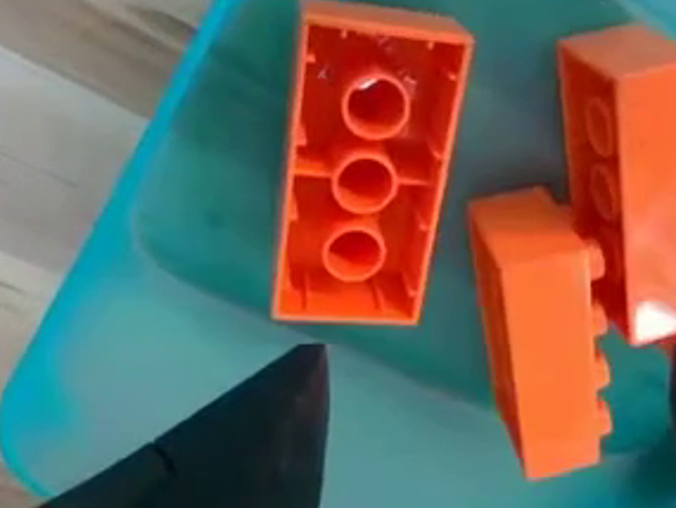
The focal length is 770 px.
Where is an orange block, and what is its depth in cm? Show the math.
Position in the image: (380, 62)
Edge pixels: (287, 157), (445, 177)
Size in the image = sqrt((445 - 287)**2 + (177 - 157)**2) = 159 px
True size ~ 3.1 cm
Distance from the camera = focal length * true size / size in the image = 770 * 3.1 / 159 = 15.0 cm
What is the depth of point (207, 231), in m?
0.180
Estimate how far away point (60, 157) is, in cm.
16.7
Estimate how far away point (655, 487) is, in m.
0.243
